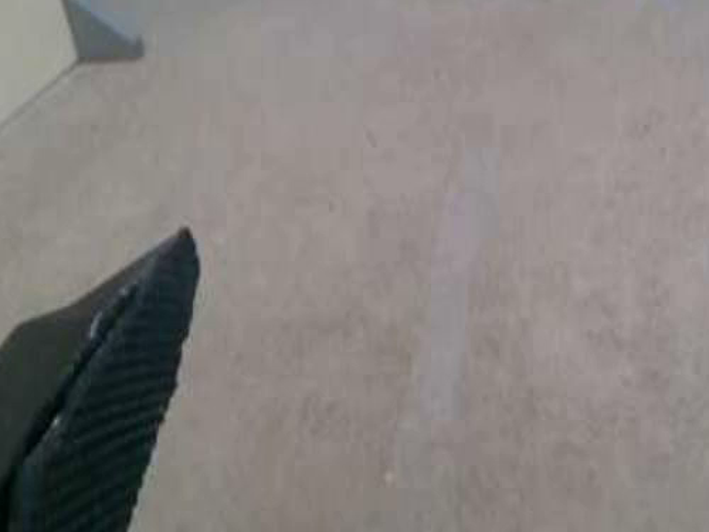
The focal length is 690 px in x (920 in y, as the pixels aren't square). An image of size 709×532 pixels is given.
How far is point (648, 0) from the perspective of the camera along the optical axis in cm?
105.0

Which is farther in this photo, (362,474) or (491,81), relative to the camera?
(491,81)

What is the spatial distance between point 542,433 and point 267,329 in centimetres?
26.5

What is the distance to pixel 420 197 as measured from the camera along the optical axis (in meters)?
0.768

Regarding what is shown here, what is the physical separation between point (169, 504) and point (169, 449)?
0.158ft

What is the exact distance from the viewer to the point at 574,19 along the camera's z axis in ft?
3.455

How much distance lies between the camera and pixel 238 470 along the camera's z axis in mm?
546

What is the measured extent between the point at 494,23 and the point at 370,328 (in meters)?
0.600

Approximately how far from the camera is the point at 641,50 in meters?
0.933

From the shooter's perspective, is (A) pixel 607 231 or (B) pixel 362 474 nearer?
(B) pixel 362 474

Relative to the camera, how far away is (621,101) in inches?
33.22

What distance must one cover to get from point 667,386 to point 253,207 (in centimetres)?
47.6

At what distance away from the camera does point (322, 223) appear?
768 millimetres

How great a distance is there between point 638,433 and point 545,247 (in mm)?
200

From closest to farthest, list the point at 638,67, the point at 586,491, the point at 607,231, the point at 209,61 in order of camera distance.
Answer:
the point at 586,491, the point at 607,231, the point at 638,67, the point at 209,61

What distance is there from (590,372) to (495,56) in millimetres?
541

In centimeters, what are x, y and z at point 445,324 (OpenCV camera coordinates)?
(8.3, 3.9, 61.7)

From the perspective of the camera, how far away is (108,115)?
1073 mm

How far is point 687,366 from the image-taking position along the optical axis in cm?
53.0

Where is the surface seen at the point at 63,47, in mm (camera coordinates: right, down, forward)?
(-483, -276, 1198)

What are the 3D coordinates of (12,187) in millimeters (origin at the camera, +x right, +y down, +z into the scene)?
(-445, -78, 954)

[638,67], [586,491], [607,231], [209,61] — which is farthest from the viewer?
[209,61]
